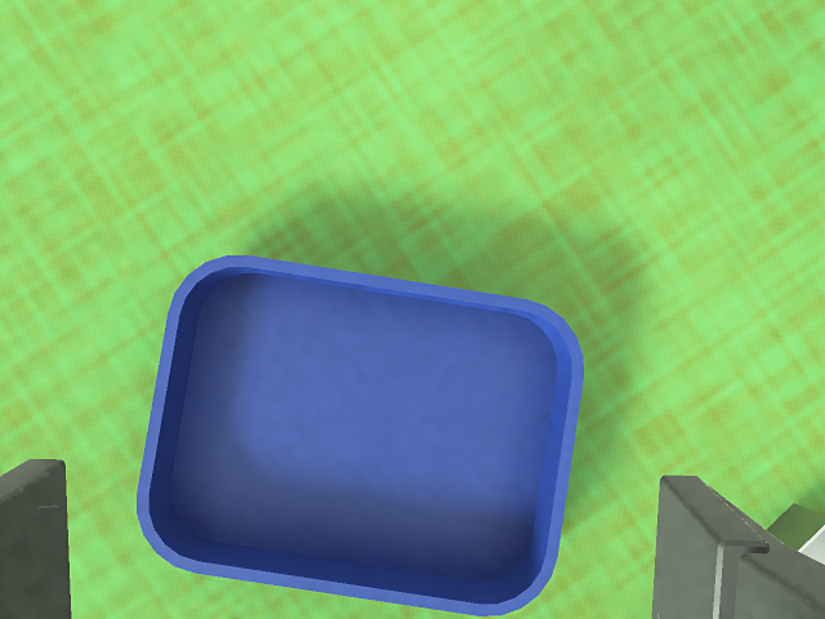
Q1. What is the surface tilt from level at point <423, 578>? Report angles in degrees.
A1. roughly 88 degrees

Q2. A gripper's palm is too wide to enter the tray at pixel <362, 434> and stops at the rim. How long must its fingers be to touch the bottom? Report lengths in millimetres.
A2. roughly 18 millimeters

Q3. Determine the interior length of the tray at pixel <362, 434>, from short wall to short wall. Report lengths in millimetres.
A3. roughly 98 millimeters

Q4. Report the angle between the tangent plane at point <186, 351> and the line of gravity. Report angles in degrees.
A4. roughly 0 degrees

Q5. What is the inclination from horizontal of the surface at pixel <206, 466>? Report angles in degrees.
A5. roughly 0 degrees

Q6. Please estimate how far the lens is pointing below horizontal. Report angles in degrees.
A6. roughly 87 degrees

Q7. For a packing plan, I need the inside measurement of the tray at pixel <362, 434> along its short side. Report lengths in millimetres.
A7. roughly 72 millimeters

